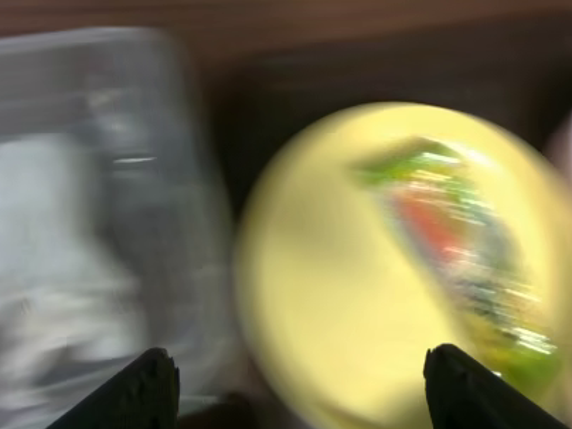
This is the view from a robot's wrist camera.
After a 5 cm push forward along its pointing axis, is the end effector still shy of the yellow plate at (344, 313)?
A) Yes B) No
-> A
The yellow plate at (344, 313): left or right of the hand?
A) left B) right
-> B
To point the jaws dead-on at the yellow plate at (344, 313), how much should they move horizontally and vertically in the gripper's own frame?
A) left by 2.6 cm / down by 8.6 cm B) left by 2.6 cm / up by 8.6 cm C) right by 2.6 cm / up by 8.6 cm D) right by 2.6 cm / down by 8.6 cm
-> D
